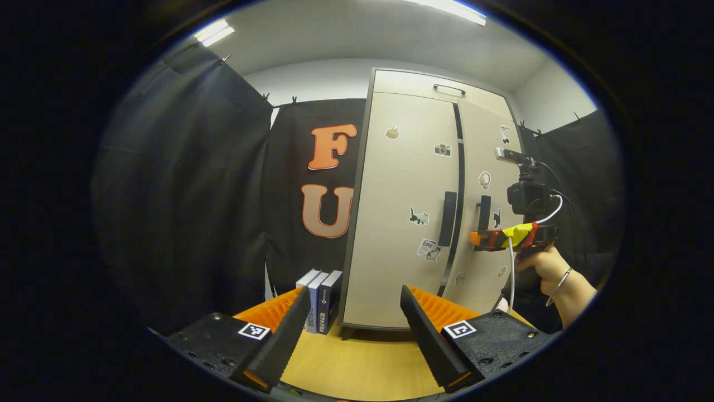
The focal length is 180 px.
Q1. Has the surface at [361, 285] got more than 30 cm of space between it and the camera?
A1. Yep

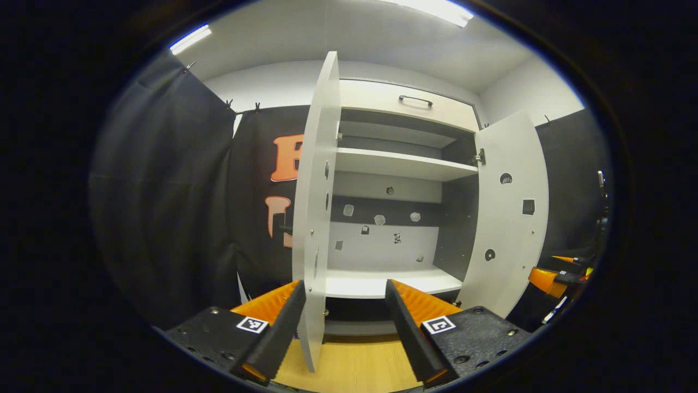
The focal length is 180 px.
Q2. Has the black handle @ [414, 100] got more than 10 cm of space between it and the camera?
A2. Yep

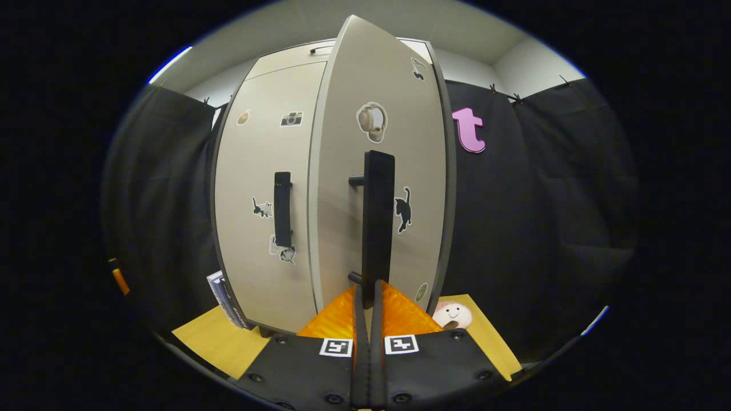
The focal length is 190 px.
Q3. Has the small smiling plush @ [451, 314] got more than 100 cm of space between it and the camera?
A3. Nope

